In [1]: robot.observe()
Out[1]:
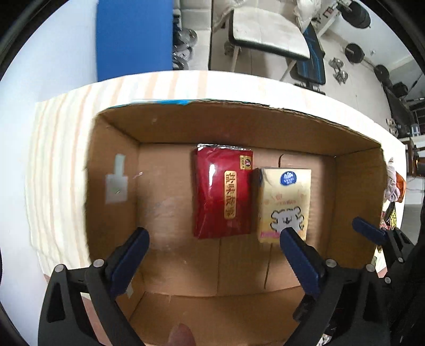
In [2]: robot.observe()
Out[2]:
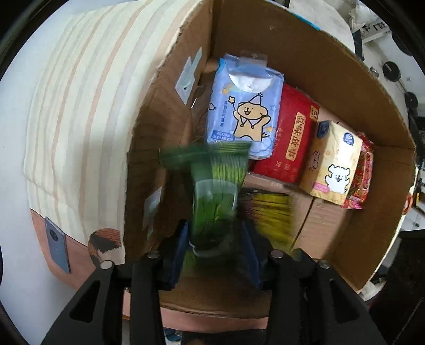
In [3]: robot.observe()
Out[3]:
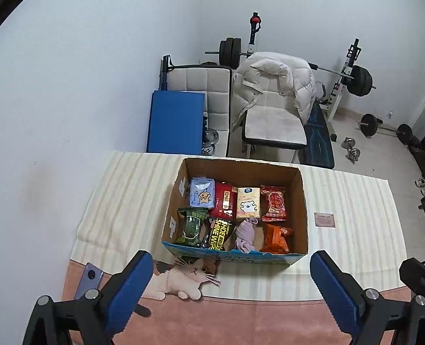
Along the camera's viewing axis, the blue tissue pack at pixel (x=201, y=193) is 0.584 m out.
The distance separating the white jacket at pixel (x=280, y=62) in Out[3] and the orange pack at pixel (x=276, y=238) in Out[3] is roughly 1.225 m.
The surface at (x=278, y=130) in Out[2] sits 0.163 m from the camera.
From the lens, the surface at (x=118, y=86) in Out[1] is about 0.215 m away.
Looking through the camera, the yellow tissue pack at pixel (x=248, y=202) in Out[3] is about 0.544 m away.
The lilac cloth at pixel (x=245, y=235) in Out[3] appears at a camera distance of 0.490 m.
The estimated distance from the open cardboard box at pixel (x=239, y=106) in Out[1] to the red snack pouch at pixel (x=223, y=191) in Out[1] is 0.113 m.
